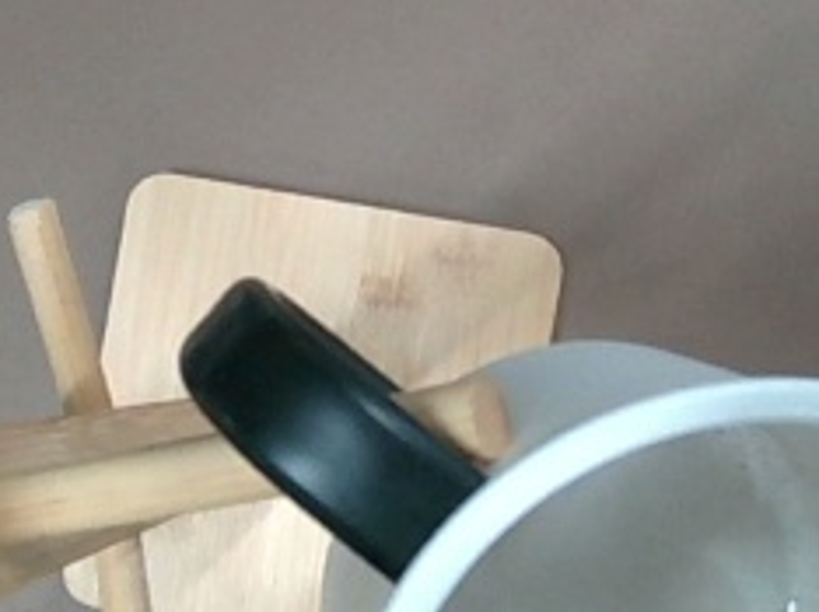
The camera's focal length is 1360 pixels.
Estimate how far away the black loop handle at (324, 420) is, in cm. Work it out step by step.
Actual span ≈ 1.7 cm
Opposite edges: (271, 481), (371, 368)
Apparent span = √((371 − 271)² + (481 − 368)²) = 151 px
Depth = focal length × actual span ÷ apparent span = 1360 × 1.7 ÷ 151 = 15.3 cm
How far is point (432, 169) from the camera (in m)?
0.500
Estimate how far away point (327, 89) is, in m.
0.505
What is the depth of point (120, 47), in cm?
51.4
